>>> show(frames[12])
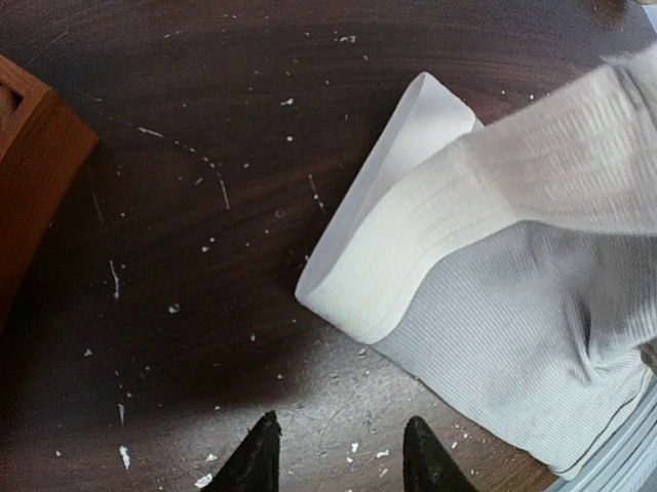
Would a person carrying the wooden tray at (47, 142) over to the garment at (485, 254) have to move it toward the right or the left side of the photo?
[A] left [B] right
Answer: B
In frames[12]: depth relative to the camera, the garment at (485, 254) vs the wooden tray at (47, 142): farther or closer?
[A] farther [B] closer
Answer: A
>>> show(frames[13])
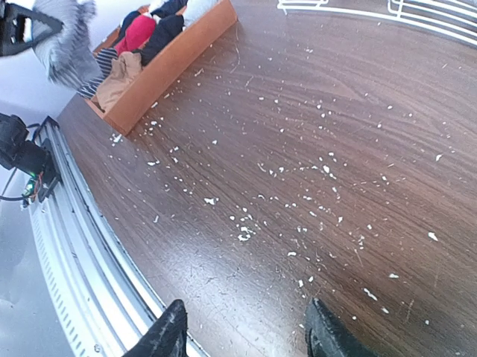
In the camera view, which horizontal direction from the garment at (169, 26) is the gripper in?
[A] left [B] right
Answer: B
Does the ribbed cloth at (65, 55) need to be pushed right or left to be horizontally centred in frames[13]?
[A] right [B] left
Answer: A
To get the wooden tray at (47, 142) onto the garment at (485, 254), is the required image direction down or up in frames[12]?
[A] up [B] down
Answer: B
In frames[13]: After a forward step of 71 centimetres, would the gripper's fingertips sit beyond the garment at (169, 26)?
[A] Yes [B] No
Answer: A
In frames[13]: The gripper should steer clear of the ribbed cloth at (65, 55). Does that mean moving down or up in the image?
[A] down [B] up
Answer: A
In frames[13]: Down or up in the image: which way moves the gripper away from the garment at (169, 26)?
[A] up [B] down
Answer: B
